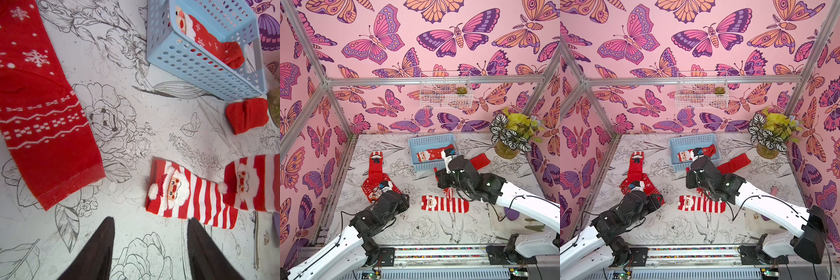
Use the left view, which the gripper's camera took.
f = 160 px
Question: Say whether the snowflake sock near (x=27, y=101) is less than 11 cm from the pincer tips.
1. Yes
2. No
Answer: 2

